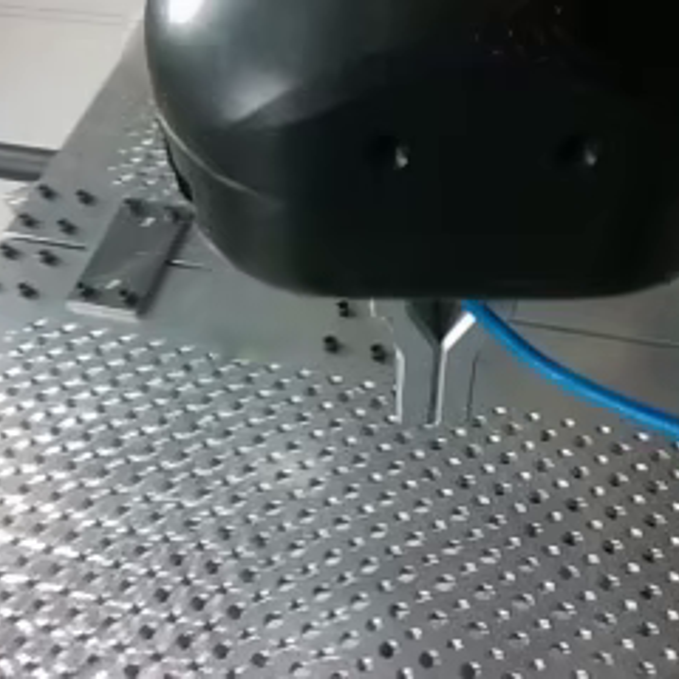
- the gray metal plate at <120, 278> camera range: 571 millimeters
